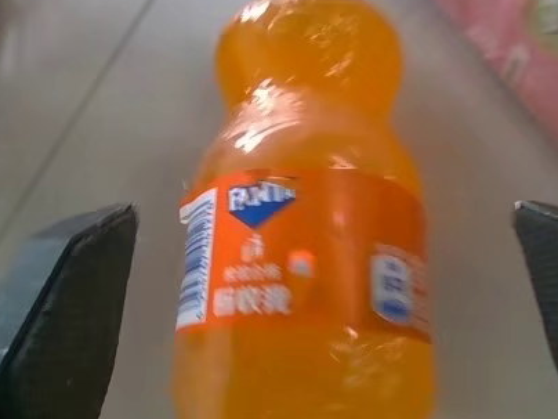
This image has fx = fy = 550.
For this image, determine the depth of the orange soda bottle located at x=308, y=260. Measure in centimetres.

9.8

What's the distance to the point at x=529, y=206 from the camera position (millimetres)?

99

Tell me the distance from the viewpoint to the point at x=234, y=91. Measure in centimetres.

14.8

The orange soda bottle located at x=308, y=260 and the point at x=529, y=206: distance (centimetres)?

4.1

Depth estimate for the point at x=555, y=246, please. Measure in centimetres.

8.9

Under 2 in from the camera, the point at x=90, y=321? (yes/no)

No.

